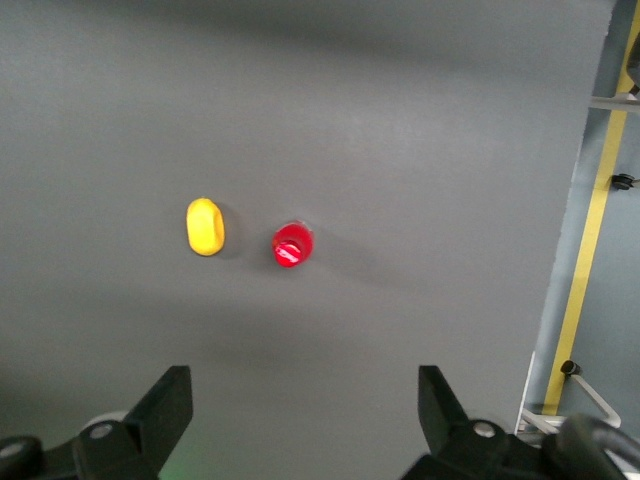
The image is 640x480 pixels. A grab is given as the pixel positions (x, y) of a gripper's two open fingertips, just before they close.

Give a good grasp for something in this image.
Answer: [[185, 226], [229, 226]]

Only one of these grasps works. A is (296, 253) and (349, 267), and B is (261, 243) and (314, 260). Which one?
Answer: B

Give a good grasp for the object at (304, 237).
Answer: [[267, 235], [314, 252]]

